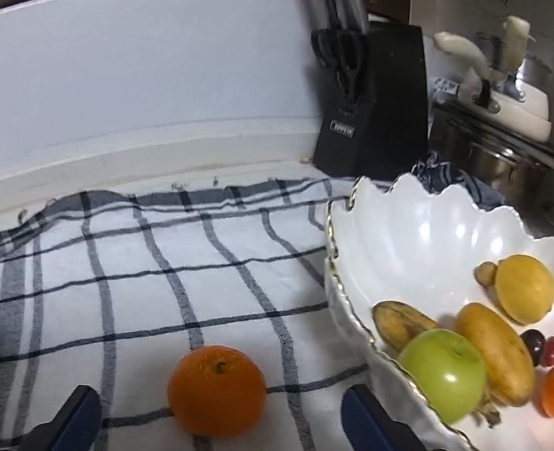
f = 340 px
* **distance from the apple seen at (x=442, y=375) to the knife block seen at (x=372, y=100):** 342 millimeters.
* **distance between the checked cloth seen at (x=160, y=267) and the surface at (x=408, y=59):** 383 millimeters.
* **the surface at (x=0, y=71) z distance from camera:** 263 millimeters.
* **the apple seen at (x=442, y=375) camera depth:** 130 millimeters.
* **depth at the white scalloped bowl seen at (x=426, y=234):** 290 millimeters.
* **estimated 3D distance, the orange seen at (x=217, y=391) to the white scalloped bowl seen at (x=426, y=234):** 235 millimeters.
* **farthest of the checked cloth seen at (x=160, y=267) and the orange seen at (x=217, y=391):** The checked cloth.
